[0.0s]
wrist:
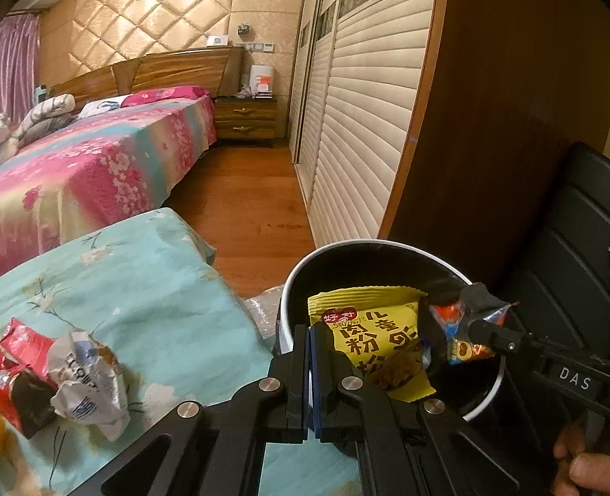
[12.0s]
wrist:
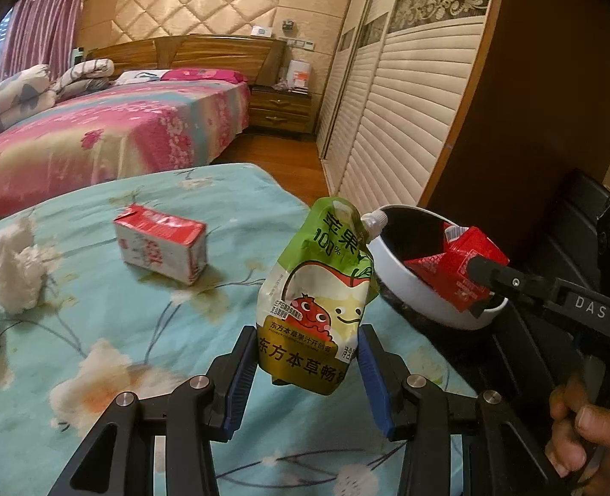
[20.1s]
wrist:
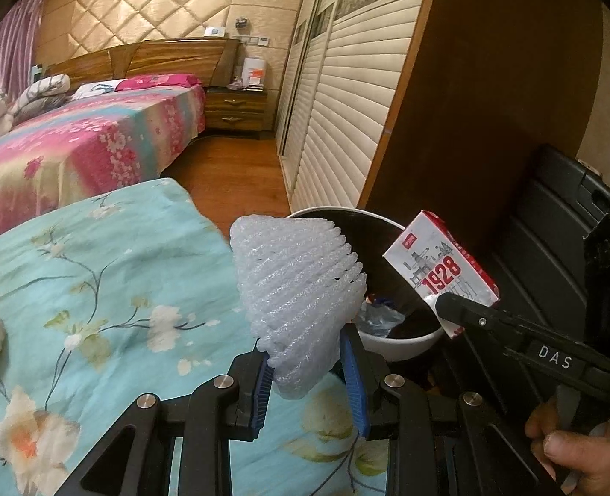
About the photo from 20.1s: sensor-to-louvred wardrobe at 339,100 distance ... 71.9 cm
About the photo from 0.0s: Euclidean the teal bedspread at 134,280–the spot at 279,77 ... 217.3 cm
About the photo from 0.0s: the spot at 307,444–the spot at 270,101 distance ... 205.8 cm
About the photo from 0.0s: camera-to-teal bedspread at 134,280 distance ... 21.8 cm
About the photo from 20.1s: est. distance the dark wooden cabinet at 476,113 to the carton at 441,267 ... 32.8 cm
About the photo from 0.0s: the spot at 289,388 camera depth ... 7.5 cm
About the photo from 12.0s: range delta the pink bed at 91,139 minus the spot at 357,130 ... -65.2 cm
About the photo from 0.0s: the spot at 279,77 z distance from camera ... 188.0 cm
